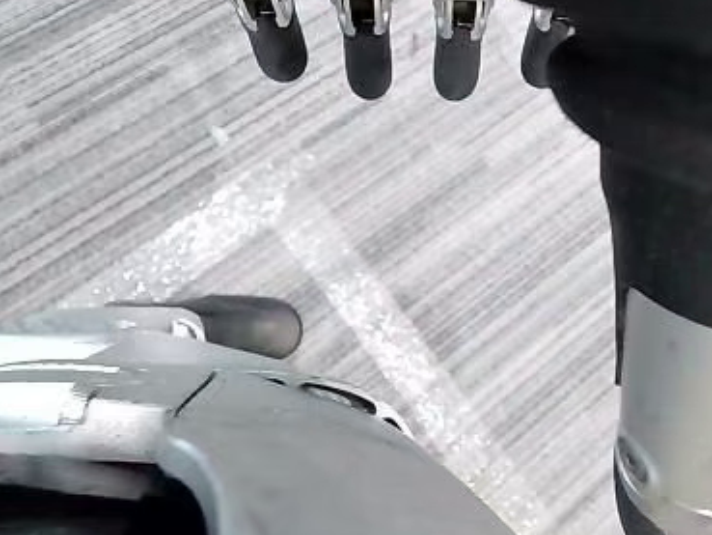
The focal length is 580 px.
distance from the spot at (x=83, y=68) to the spot at (x=82, y=93) (millimeters)	24
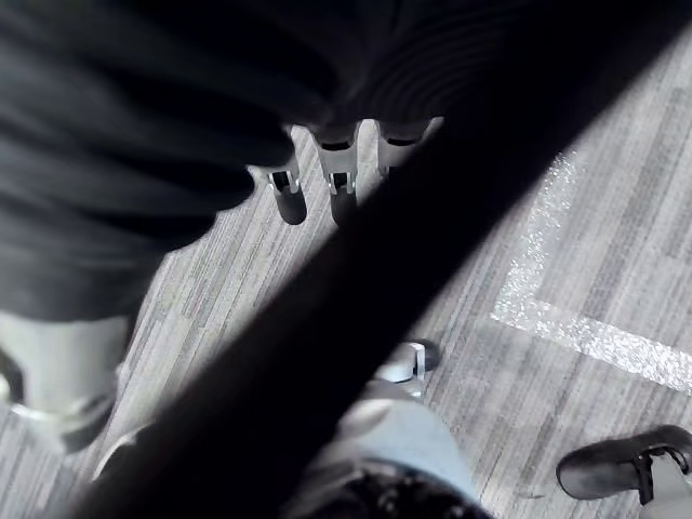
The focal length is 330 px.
distance from the spot at (x=118, y=244) to the spot at (x=44, y=43) (millimeters)	35
